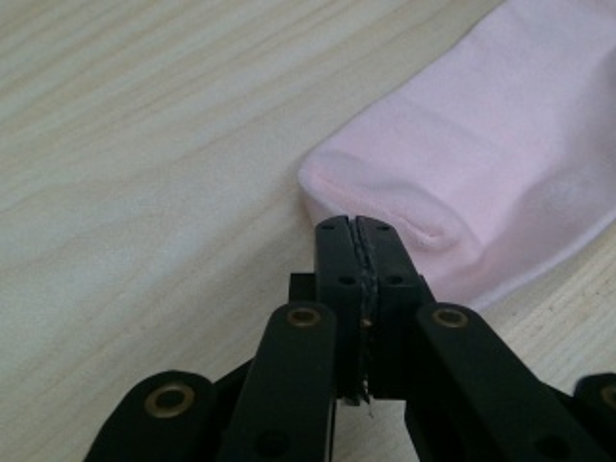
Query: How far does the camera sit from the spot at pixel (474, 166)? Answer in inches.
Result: 5.1 in from the camera.
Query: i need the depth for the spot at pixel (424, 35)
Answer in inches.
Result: Around 5.6 in.
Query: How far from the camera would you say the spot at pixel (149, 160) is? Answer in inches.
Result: Roughly 4.9 in from the viewpoint.
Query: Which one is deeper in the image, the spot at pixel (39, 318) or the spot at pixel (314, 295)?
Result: It would be the spot at pixel (39, 318).
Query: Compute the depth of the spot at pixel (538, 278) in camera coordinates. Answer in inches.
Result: Around 4.8 in.
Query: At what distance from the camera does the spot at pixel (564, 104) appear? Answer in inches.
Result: 5.4 in from the camera.
